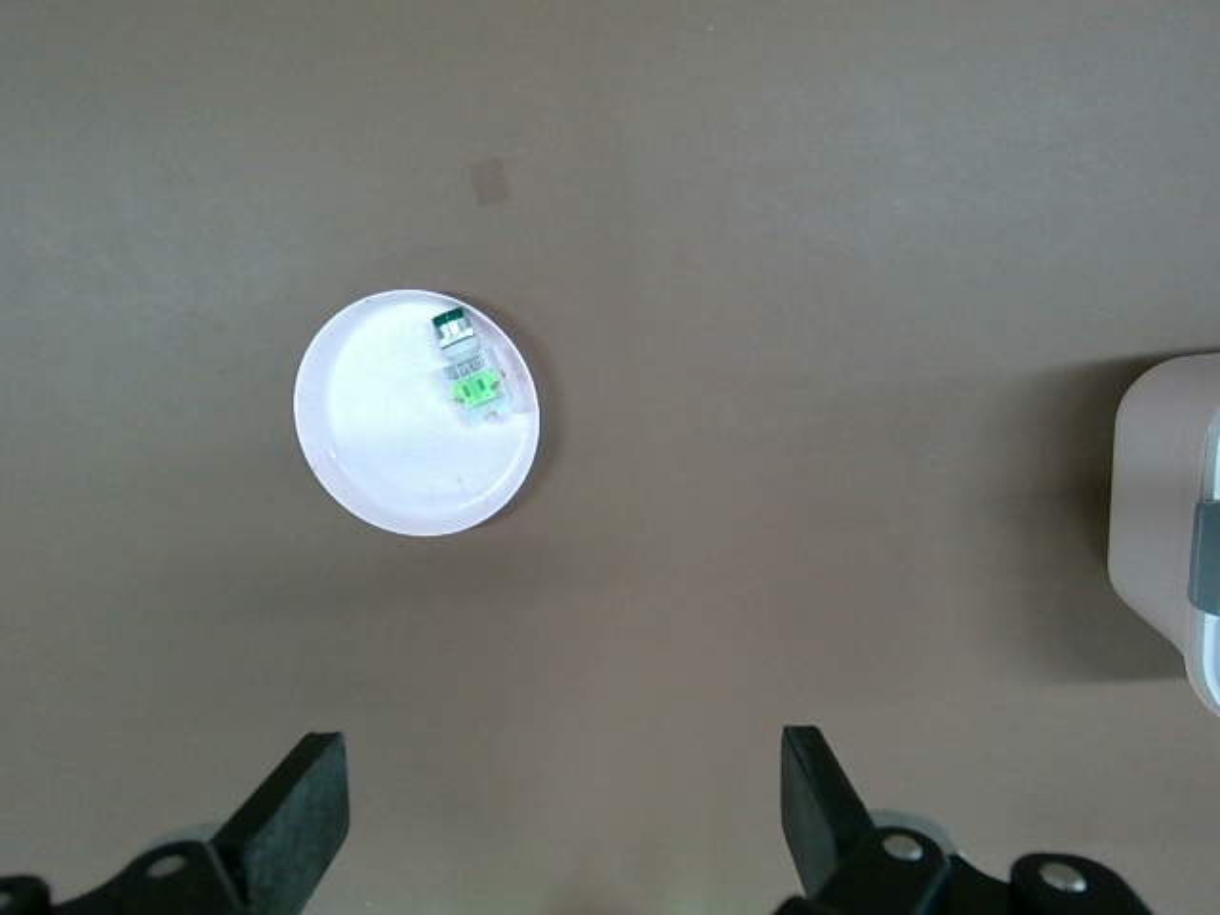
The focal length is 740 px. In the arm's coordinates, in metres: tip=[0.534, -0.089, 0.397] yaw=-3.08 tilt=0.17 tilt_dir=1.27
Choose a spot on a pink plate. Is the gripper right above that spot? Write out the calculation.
Pink plate: pixel (393, 467)
Going straight down, the gripper lands at: (634, 418)
Gap right in the image ≈ -0.188 m
Gap up in the image ≈ -0.037 m
Image right, in the arm's axes = (cos(yaw), sin(yaw)) = (cos(-3.08), sin(-3.08)) = (-0.998, -0.062)
Image up, in the arm's axes = (-sin(yaw), cos(yaw)) = (0.062, -0.998)
Move = gap right * image right + gap up * image up = -0.188 * (-0.998, -0.062) + (-0.037) * (0.062, -0.998) = (0.185, 0.049) m
New position = tip + move = (0.534, -0.089) + (0.185, 0.049) = (0.719, -0.040) m
Distance to move = sqrt(0.185^2 + 0.049^2) = 0.191 m
Lined up (within 0.02 m)? 0.191 >= 0.02, so no
